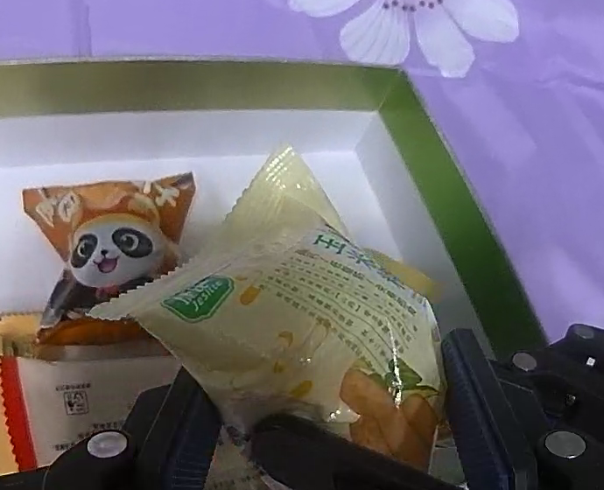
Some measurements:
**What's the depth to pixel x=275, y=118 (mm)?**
275 mm

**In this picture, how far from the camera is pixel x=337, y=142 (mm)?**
309 mm

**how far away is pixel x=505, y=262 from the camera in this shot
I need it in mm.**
219 mm

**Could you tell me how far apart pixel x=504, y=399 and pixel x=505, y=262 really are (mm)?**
139 mm

